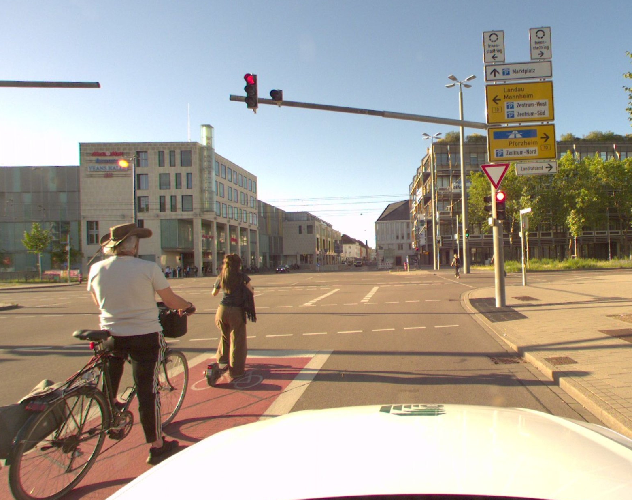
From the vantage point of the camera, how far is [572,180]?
168 feet

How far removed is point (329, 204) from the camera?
123 feet

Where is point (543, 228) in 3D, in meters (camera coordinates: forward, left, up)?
(61.15, -39.17, 3.69)

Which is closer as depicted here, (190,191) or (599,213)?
(599,213)

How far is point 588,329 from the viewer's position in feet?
20.6

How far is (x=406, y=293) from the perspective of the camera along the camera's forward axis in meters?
15.6

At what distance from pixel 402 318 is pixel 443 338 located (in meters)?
2.58

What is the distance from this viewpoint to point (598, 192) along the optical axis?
51159mm

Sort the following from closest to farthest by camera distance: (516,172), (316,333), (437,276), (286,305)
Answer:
1. (316,333)
2. (516,172)
3. (286,305)
4. (437,276)

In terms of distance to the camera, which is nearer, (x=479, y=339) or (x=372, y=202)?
(x=479, y=339)

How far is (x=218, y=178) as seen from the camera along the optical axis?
75.4m

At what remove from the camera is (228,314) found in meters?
5.44

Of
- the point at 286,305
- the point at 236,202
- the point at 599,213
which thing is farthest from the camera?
the point at 236,202

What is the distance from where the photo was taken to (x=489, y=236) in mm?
62245

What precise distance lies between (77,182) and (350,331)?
73228 millimetres

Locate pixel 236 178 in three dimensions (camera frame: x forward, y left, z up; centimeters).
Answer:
(8292, 1457, 1377)

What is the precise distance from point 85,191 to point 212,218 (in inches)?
707

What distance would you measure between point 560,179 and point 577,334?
55651 millimetres

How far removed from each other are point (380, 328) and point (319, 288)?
467 inches

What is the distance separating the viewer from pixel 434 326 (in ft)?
26.4

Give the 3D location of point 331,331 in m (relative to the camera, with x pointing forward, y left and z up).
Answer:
(8.29, -0.38, -1.67)

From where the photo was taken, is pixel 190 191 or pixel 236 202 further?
pixel 236 202

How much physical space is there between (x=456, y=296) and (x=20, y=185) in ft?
251
